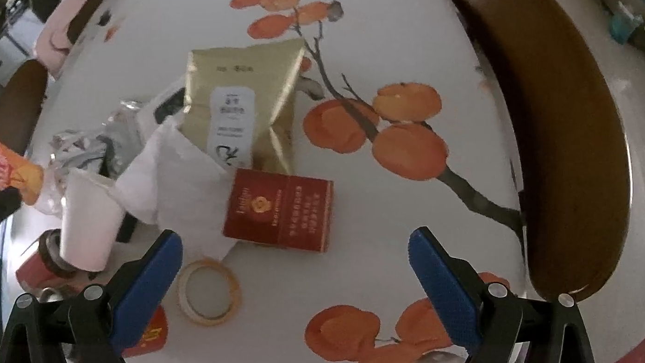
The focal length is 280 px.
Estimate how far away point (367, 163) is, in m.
0.236
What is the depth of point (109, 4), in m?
0.552
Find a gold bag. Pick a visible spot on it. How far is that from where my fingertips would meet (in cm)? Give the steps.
Where the fingertips would meet: pixel (297, 232), depth: about 12.9 cm
Gold bag: pixel (238, 110), depth: about 22.8 cm
Forward = object depth - fingertip depth = 22.8 - 12.9 = 9.9 cm
Right of the fingertips: about -4.7 cm
Down from the fingertips: about -7.3 cm
Straight-line distance = sqrt(forward^2 + right^2 + down^2) = sqrt(9.9^2 + (-4.7)^2 + (-7.3)^2) = 13.2 cm
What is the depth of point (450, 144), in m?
0.225
